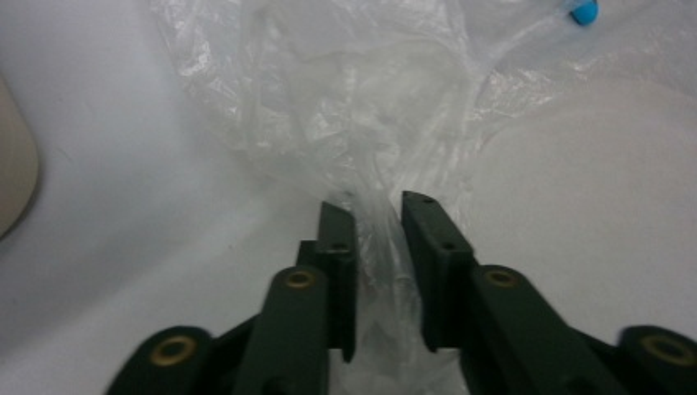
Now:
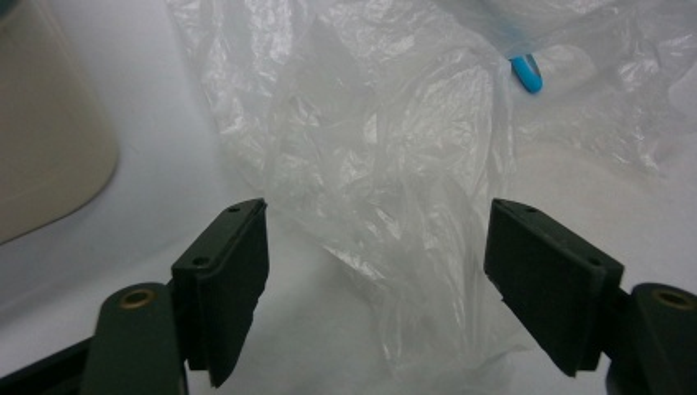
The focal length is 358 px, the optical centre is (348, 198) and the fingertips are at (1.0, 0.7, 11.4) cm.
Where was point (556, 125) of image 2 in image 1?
[622, 56]
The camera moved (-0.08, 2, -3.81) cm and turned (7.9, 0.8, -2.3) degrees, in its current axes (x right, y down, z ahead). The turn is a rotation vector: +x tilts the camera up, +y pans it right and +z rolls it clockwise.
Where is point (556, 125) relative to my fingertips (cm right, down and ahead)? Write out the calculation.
In image 1: (622, 56)
Lens distortion: small
Without the rotation = (622, 56) rotated by (-7.9, -0.8, 2.3) degrees = (607, 122)
Parallax in x = 607 − 556 = 51 px
Pixels from centre = 607 − 348 = 259 px
Depth = (focal length × move right − pixels from centre × move ahead) ÷ parallax = (358 × (-0.08) − 259 × (-3.81)) ÷ 51 = (-28.64 − (-986.79)) ÷ 51 = 958.15 ÷ 51 = 18.8 cm
Right of the camera = (x − centre x) × depth ÷ focal length = (556 − 348) × 18.8 ÷ 358 = 10.9 cm
Down from the camera = (y − centre y) × depth ÷ focal length = (125 − 198) × 18.8 ÷ 358 = -3.8 cm
Offset = (right, down, depth) − fingertips = (10.9, -3.8, 18.8) − (1.0, 0.7, 11.4) = (9.9, -4.5, 7.4) cm
If I closed now, would that point be between the fingertips? no
